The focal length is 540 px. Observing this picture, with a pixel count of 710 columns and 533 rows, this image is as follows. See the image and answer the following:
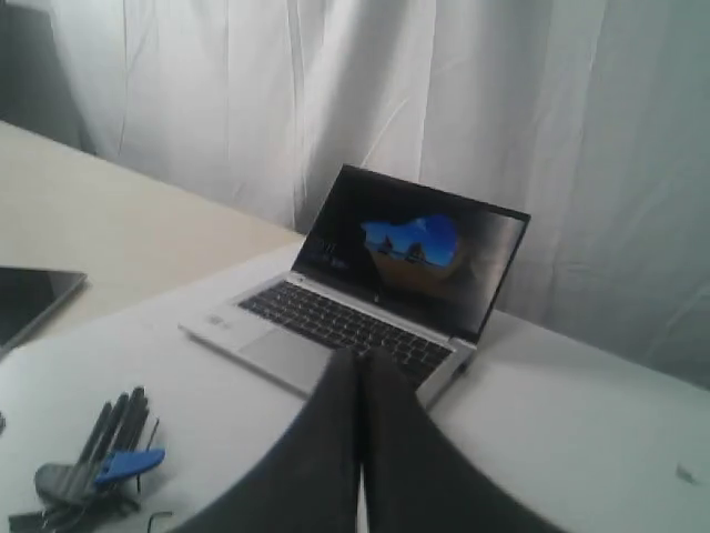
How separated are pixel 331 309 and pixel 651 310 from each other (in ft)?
1.486

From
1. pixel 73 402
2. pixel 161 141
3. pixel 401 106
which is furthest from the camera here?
pixel 161 141

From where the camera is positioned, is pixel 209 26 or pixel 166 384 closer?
pixel 166 384

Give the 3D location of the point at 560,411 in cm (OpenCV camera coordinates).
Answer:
(22.8, 18.6, 60.5)

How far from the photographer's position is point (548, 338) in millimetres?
752

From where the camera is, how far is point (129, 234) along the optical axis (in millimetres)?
898

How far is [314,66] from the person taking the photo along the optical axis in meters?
0.984

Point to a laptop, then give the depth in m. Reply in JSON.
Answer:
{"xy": [367, 279], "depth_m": 0.755}

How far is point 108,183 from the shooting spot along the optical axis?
1122mm

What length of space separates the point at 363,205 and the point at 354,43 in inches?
11.95

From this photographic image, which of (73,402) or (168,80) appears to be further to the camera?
(168,80)

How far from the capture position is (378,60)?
91.9 cm

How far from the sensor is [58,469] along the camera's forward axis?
0.432 m

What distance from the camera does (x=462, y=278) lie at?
70.8 centimetres

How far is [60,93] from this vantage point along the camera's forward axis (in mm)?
1506

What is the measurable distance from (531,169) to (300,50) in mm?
471

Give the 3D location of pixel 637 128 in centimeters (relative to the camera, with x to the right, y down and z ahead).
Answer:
(37.0, -14.8, 71.9)

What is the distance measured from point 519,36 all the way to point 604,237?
0.308 meters
